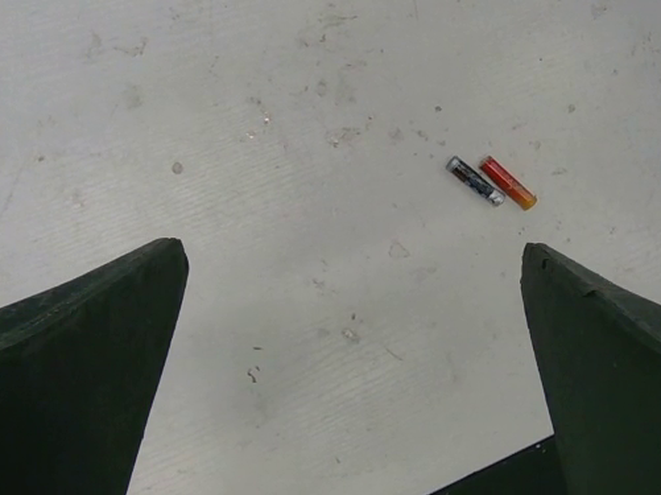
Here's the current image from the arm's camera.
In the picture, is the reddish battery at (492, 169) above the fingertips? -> Yes.
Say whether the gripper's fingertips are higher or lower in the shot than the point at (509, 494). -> In the shot, the gripper's fingertips appear higher than the point at (509, 494).
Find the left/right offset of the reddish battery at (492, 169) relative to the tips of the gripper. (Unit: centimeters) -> 8.1 centimeters to the right or so.
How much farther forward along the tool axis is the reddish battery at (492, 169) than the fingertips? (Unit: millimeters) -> 160 millimeters more.
